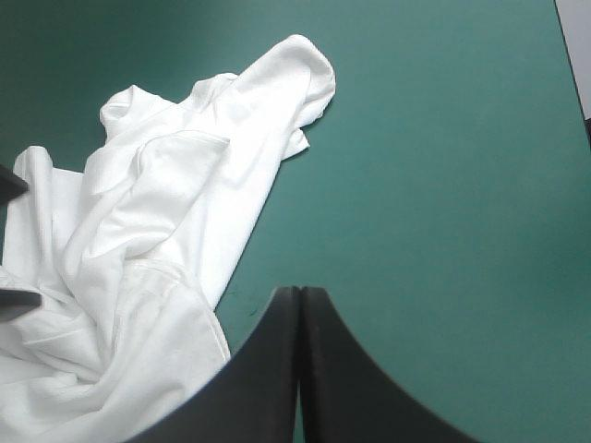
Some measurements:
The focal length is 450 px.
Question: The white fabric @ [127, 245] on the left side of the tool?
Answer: yes

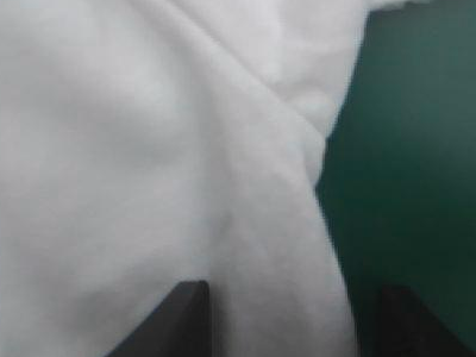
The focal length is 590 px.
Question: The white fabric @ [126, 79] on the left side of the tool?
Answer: yes

